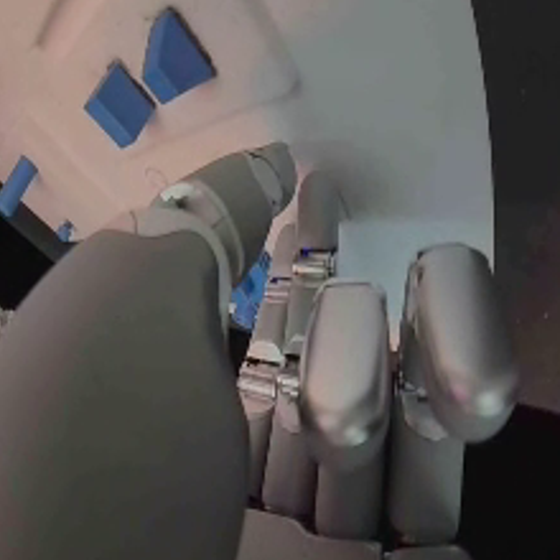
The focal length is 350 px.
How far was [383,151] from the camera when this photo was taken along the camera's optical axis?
11.1cm

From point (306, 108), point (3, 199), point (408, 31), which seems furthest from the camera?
point (3, 199)

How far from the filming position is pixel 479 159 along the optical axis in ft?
0.32

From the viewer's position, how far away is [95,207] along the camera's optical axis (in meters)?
0.23

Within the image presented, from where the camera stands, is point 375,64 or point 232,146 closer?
point 375,64

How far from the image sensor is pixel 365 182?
12.4cm

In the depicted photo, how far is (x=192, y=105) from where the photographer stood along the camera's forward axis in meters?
0.11

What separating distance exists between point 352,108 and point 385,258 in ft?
0.21

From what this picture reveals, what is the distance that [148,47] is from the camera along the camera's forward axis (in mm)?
87

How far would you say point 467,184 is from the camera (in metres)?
0.11

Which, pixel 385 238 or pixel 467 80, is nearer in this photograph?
pixel 467 80

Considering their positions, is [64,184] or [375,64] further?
[64,184]

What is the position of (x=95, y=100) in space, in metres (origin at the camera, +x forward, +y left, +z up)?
(0.102, 0.061, 0.051)

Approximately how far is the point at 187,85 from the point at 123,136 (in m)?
0.04

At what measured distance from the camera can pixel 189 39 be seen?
92mm

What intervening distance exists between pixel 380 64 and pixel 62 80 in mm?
134

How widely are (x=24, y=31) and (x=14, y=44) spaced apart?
0.03m

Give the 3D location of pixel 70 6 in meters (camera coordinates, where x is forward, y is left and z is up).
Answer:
(0.099, 0.073, 0.085)

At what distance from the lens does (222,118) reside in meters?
0.12

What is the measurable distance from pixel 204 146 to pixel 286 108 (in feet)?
0.15

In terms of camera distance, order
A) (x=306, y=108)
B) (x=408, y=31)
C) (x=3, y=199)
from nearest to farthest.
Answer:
1. (x=408, y=31)
2. (x=306, y=108)
3. (x=3, y=199)

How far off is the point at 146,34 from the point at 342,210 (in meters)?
0.09

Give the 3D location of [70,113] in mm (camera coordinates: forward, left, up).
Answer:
(153, 107, 74)
